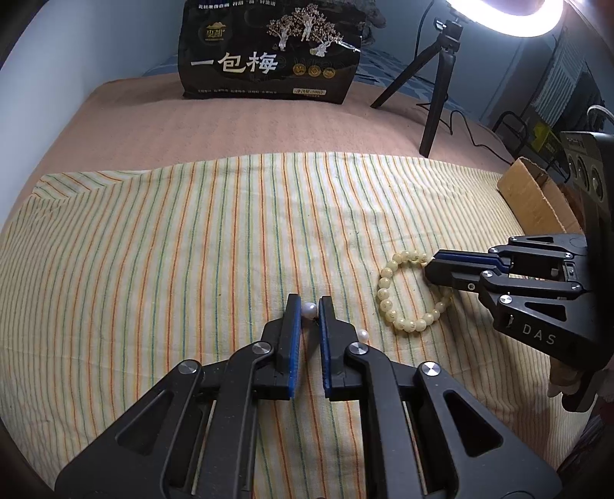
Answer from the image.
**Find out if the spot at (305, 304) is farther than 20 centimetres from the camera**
no

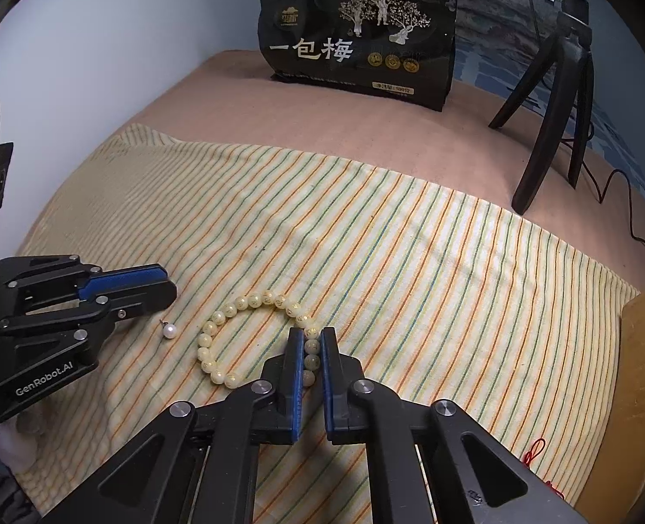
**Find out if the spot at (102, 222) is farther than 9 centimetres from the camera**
yes

